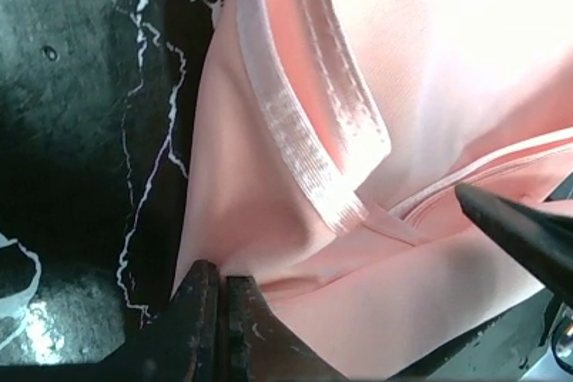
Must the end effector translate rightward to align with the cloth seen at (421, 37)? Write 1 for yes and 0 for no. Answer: 1
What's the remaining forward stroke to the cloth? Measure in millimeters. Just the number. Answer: 67
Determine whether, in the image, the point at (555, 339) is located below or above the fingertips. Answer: below
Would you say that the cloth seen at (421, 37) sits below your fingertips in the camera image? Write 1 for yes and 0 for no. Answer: 0
